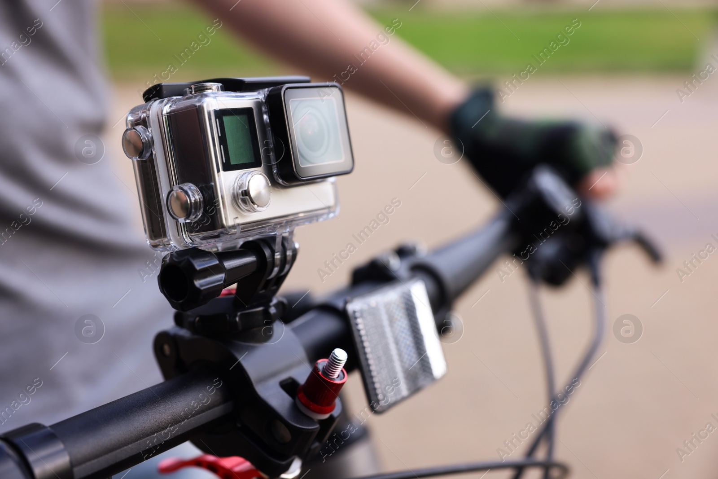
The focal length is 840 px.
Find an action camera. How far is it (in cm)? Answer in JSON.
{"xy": [236, 158], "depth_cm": 27.3}
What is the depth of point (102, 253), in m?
0.493
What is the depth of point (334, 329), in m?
0.361
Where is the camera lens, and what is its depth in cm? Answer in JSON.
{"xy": [317, 130], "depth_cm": 29.8}
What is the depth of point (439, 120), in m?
0.609
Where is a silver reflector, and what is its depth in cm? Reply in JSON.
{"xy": [396, 342], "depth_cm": 35.9}
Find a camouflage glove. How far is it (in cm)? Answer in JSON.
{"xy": [526, 144], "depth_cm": 57.8}
